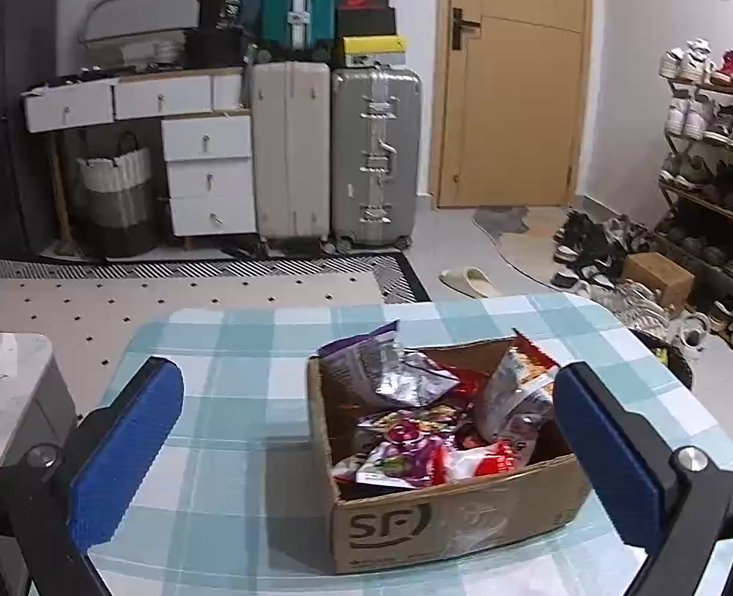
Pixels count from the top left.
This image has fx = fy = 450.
The bench at 234,575: less than 0.2 m from camera?
a: Yes
b: No
b
For the wooden door at 514,19 and the cardboard box at 452,511, whose distance to the camera is larger?
a: the cardboard box
b: the wooden door
b
between the spot at pixel 495,229 and the spot at pixel 186,122 which is further from camera
a: the spot at pixel 495,229
b: the spot at pixel 186,122
a
